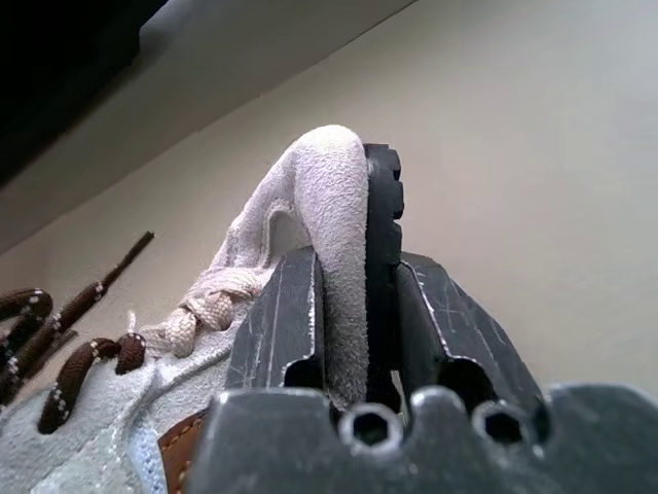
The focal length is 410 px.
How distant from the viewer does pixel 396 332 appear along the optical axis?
8.1 centimetres

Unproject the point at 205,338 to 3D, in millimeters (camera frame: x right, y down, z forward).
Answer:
(-31, 24, 106)

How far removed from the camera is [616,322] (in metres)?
0.122

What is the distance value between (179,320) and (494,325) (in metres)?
0.078

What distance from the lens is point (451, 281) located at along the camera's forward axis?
80mm

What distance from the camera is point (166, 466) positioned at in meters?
0.088

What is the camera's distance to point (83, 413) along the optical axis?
10.1cm

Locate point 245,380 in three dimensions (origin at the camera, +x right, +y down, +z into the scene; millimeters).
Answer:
(-12, 20, 61)

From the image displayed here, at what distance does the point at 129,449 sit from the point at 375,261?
7.3 cm

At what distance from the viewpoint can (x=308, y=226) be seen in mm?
92

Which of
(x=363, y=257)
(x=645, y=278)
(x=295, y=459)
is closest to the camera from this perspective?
(x=295, y=459)

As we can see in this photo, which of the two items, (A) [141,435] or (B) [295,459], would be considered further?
(A) [141,435]

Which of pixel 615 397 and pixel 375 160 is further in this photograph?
pixel 375 160

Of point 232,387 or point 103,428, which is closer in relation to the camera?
point 232,387

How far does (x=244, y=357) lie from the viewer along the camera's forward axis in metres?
0.065

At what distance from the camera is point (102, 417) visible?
99 millimetres

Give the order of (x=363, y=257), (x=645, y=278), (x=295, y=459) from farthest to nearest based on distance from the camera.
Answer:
1. (x=645, y=278)
2. (x=363, y=257)
3. (x=295, y=459)

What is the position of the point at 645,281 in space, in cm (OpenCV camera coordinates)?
(10.2, 1.1, 12.7)

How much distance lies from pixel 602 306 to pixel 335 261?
9.4 cm

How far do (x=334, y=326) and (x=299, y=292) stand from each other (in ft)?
0.035

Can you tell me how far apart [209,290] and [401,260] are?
0.055 m

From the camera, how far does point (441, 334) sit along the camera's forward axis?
0.218 feet
